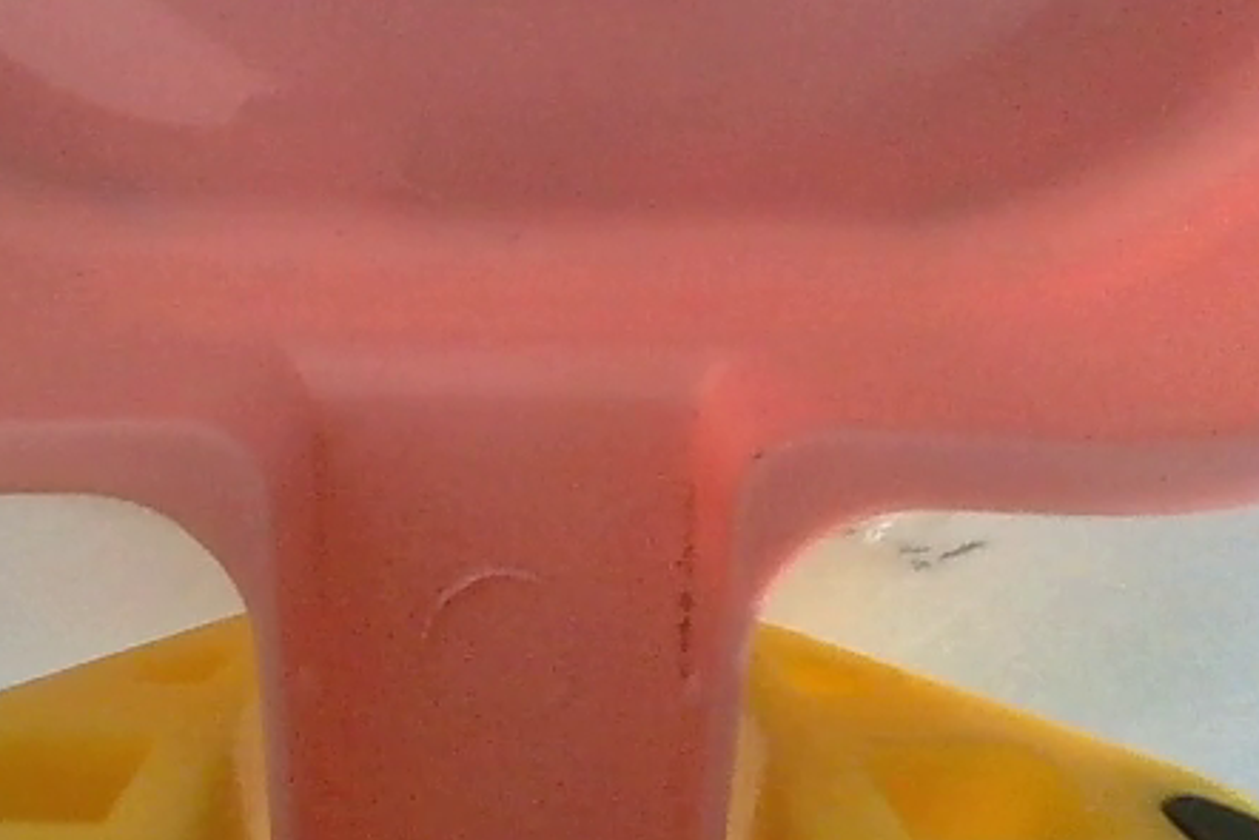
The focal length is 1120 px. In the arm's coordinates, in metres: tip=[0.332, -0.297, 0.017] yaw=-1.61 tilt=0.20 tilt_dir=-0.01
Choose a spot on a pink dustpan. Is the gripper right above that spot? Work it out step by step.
Pink dustpan: at (514, 135)
Going straight down, the gripper lands at: (505, 675)
Gap right in the image ≈ -0.001 m
Gap up in the image ≈ 0.045 m
Image right, in the arm's axes = (cos(yaw), sin(yaw)) = (cos(-1.61), sin(-1.61)) = (-0.039, -0.999)
Image up, in the arm's axes = (-sin(yaw), cos(yaw)) = (0.999, -0.039)
Move = gap right * image right + gap up * image up = -0.001 * (-0.039, -0.999) + 0.045 * (0.999, -0.039) = (0.045, -0.001) m
Target = tip + move = (0.332, -0.297) + (0.045, -0.001) = (0.377, -0.298) m
Distance to move = sqrt(0.045^2 + (-0.001)^2) = 0.045 m
Lined up (within 0.02 m)? 0.045 >= 0.02, so no
